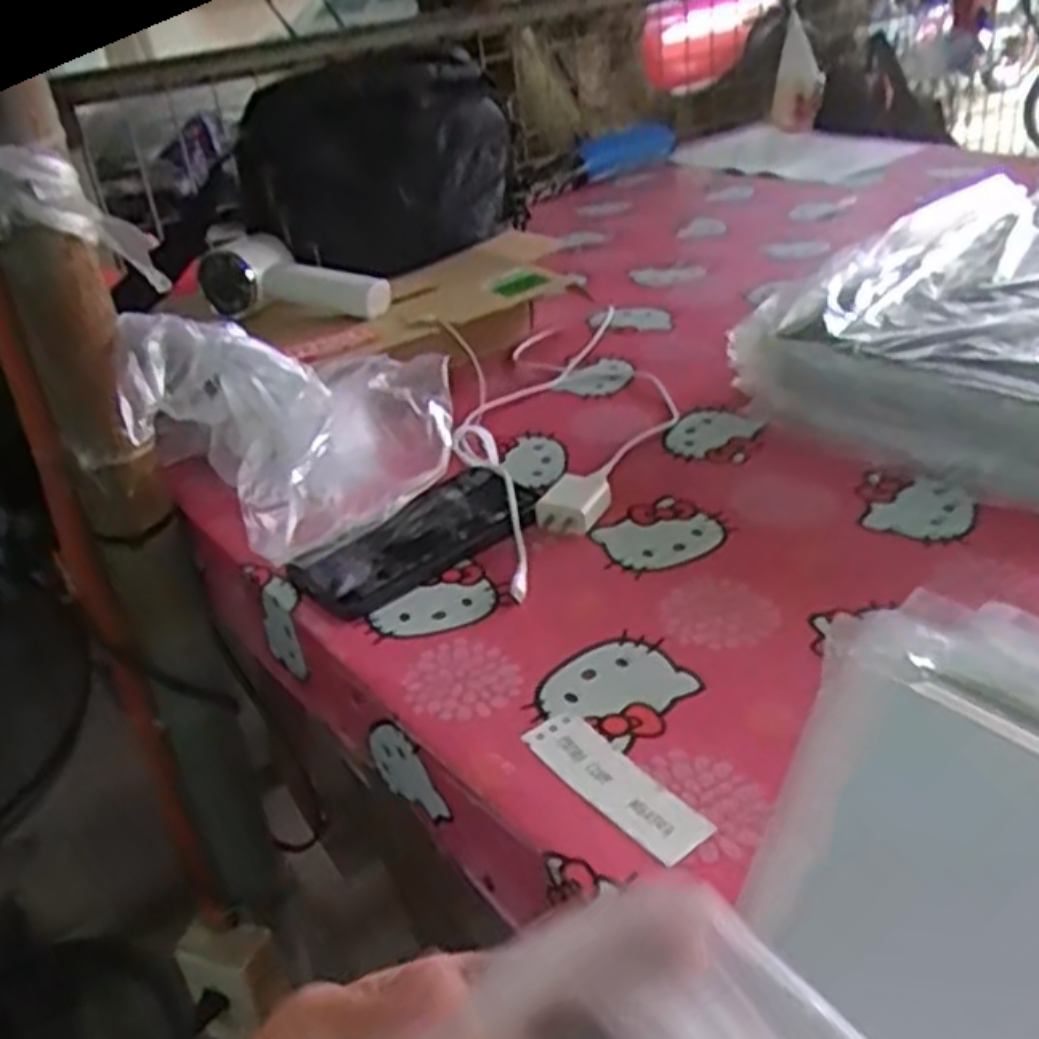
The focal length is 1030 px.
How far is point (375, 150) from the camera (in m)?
0.87
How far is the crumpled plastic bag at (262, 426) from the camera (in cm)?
71.2
